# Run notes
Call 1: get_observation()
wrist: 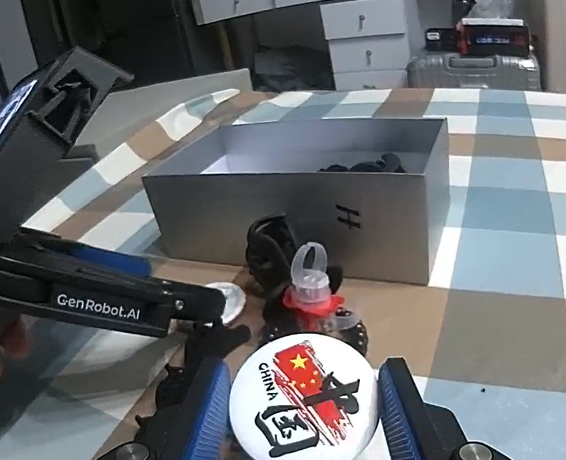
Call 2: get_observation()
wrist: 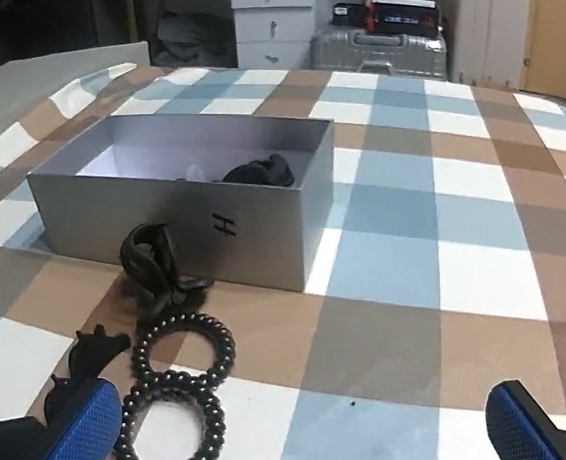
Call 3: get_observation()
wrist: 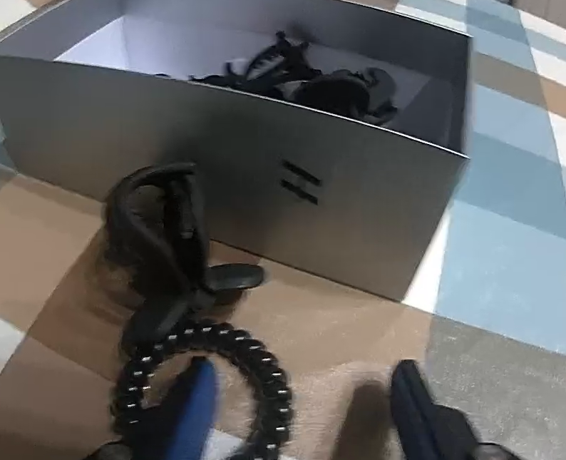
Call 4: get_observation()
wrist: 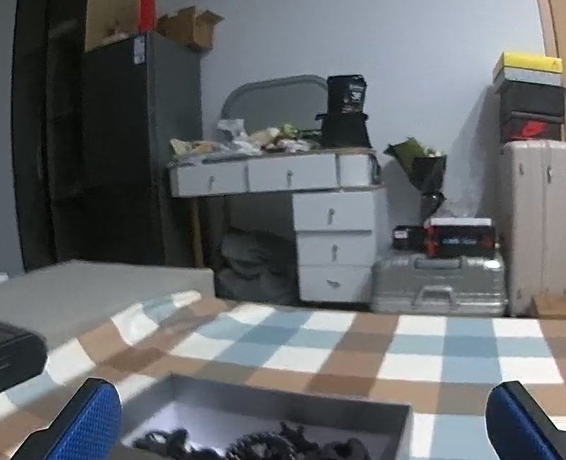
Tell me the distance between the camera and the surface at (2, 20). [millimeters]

2468 millimeters

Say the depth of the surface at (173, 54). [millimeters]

2152 millimeters

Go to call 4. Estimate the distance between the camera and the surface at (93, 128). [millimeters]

2178 millimeters

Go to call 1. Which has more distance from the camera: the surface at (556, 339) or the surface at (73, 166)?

The surface at (73, 166)

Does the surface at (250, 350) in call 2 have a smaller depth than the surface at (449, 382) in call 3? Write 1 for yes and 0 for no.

0

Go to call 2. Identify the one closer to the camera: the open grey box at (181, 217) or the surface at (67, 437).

The surface at (67, 437)

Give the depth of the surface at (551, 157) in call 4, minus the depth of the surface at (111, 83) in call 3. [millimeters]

1262 millimeters

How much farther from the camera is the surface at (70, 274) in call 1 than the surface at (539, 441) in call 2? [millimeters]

74 millimeters

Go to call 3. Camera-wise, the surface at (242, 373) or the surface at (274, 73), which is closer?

The surface at (242, 373)

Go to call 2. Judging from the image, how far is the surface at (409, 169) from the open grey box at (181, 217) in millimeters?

204 millimeters

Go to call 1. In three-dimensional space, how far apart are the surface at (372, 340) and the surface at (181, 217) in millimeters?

148 millimeters

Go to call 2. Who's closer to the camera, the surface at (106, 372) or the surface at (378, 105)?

The surface at (106, 372)

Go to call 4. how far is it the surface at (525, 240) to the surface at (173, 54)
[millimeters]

1900 millimeters

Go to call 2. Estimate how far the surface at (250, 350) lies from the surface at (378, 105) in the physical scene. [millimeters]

362 millimeters

